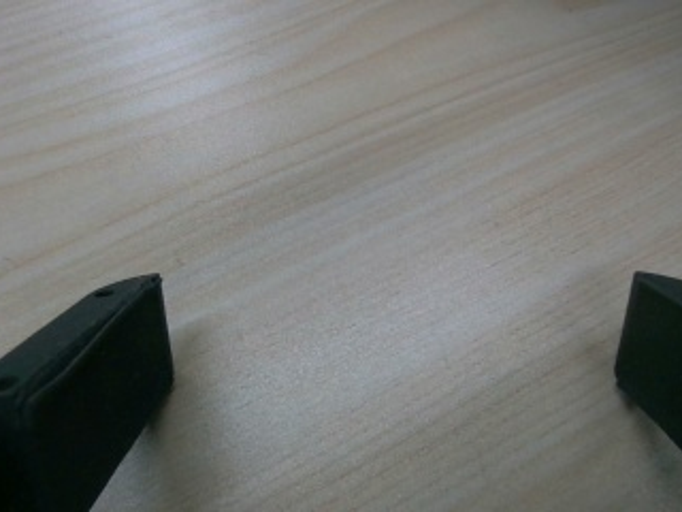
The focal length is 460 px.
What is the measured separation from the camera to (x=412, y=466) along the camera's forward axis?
94mm

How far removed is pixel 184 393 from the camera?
0.101 m

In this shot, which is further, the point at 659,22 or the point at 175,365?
the point at 659,22

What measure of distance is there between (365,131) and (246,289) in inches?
2.23

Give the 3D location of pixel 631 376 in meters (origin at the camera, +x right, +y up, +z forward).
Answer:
(0.054, -0.022, 0.083)

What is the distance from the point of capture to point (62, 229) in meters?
0.119

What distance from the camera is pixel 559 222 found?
0.116 m

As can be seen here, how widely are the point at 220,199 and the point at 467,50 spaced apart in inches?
3.62

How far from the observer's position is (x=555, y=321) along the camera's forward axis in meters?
0.108

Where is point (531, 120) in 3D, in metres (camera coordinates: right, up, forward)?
(0.055, 0.039, 0.132)

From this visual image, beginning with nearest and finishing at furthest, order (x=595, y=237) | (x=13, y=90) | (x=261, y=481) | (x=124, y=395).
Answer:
(x=124, y=395) → (x=261, y=481) → (x=595, y=237) → (x=13, y=90)

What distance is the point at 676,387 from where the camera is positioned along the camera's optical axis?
0.070m

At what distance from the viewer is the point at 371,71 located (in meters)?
0.144

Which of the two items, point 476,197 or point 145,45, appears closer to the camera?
point 476,197

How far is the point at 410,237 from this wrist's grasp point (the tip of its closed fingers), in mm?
13

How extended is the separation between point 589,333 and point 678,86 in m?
0.089

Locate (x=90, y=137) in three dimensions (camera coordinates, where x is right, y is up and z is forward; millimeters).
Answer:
(-72, 34, 135)

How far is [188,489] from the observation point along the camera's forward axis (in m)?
0.092

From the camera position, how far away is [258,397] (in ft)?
0.332

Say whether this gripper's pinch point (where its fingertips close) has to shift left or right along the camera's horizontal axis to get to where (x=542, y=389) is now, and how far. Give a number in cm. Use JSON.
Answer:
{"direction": "right", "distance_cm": 3.1}

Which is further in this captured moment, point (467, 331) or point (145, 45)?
point (145, 45)

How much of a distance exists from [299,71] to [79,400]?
0.114 metres

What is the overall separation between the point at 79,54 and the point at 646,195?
178 millimetres

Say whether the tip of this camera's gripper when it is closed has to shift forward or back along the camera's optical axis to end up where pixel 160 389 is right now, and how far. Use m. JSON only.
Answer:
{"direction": "back", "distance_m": 0.025}

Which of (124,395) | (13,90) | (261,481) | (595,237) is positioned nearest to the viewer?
(124,395)

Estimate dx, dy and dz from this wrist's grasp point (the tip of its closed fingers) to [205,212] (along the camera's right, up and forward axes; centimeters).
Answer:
(-4.8, 1.9, 0.7)
